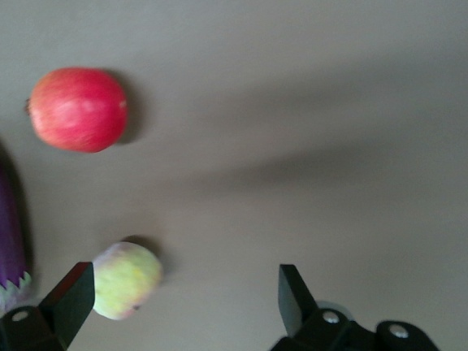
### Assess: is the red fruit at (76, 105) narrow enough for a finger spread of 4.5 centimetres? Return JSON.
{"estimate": false}

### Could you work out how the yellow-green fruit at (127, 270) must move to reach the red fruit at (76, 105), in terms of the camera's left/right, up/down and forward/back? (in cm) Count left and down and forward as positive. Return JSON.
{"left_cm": 2.4, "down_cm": -15.3, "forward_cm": -6.3}

